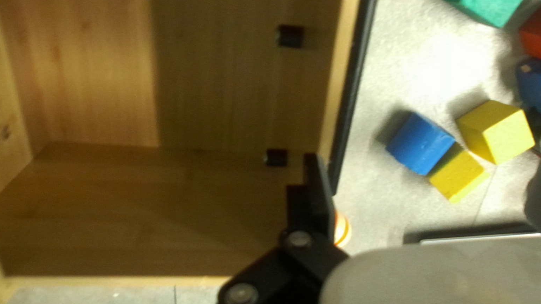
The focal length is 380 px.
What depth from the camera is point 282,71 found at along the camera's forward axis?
0.902ft

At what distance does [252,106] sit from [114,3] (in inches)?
4.41

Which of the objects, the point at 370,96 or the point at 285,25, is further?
the point at 370,96

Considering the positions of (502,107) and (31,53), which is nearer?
(31,53)

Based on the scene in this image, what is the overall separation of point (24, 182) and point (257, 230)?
0.15m

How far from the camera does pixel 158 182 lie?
0.26 m

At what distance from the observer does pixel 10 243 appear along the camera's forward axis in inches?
7.90

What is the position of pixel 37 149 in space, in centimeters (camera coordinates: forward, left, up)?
(27.9, 16.5, 0.2)

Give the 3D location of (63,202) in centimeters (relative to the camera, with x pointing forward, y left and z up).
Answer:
(23.4, 12.4, -3.0)

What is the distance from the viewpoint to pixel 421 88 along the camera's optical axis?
310 mm

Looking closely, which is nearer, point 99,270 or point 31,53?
point 99,270

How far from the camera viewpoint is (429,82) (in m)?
0.31

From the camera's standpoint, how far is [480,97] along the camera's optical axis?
315mm

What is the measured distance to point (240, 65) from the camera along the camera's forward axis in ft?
0.90

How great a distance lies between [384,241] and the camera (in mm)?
387

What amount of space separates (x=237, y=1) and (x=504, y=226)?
13.73 inches

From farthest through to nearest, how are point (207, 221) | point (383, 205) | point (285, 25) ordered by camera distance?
1. point (383, 205)
2. point (285, 25)
3. point (207, 221)

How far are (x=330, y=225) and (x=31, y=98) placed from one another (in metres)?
0.25

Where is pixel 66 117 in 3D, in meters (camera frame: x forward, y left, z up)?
(0.286, 0.149, 0.025)

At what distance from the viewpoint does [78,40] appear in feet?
0.86

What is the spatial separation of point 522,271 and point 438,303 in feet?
0.07

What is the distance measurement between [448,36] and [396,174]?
0.13 meters

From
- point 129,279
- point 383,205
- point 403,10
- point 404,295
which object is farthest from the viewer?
point 383,205
